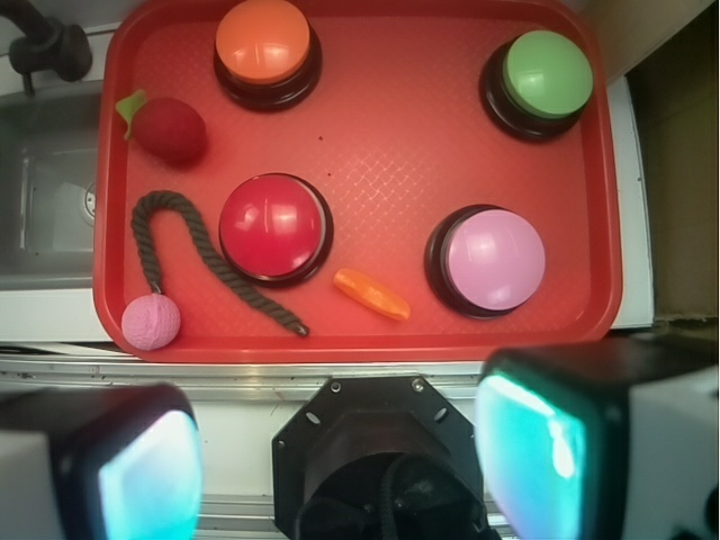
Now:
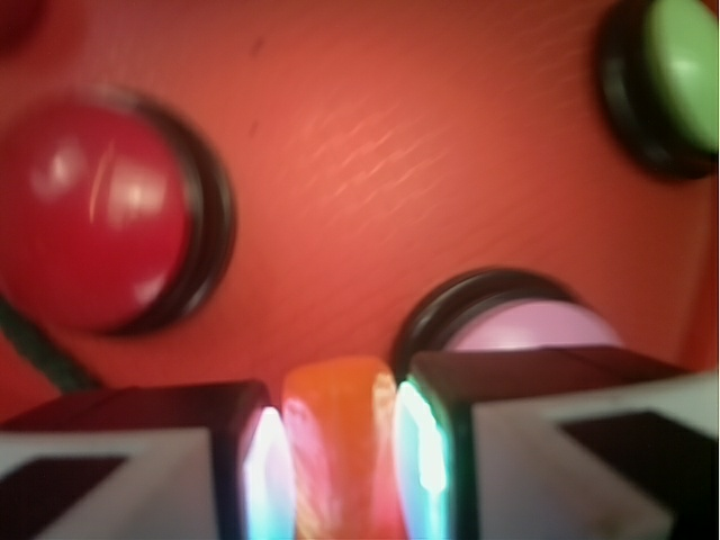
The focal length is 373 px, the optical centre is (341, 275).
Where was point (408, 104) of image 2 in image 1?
[397, 145]
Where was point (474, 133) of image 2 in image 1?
[432, 149]
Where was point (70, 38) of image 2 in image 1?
[229, 155]
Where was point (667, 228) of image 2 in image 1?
[552, 165]
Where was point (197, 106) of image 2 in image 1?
[300, 172]
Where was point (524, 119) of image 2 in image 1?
[455, 135]
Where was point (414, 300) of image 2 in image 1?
[427, 236]
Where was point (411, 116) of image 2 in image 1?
[399, 150]
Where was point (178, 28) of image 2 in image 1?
[281, 139]
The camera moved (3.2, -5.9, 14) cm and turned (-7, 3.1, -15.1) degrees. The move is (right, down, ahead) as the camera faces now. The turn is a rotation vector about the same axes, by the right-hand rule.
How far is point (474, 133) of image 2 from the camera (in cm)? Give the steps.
In image 1: (432, 149)
Lens distortion: small
With the camera's turn undone = (432, 149) rotated by (7, -3.1, 15.1) degrees = (451, 126)
Shift in x = 451 − 474 = -23 px
Pixels from centre = 451 − 341 = 110 px
Depth = (focal length × move right − pixels from centre × move ahead) / shift = (373 × 3.2 − 110 × 14) / (-23) = (1193.6 − 1540) / (-23) = -346.4 / (-23) = 15.1 cm
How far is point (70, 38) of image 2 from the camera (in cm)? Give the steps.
In image 1: (229, 155)
Lens distortion: too large to triangulate
Depth by eye ≈ 12.8 cm
